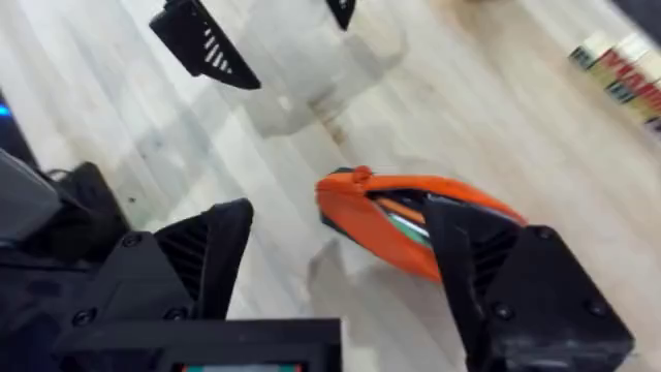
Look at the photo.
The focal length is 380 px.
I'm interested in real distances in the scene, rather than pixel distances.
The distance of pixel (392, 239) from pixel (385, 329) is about 5.1 in.
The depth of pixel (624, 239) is 17.2 in.
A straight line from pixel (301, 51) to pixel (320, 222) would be 9.5 in long.
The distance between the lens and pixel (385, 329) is 17.6 in.
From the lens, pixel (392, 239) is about 15.3 in away.
